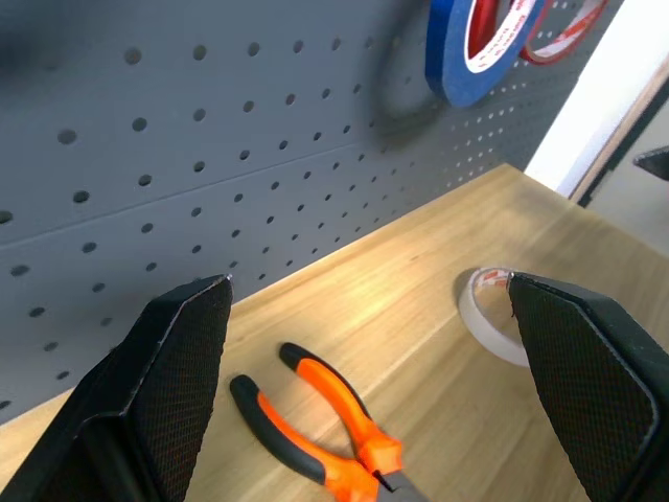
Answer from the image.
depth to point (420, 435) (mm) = 234
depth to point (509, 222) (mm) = 424
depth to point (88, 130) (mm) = 141
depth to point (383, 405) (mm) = 243
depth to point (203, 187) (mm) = 194
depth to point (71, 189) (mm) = 151
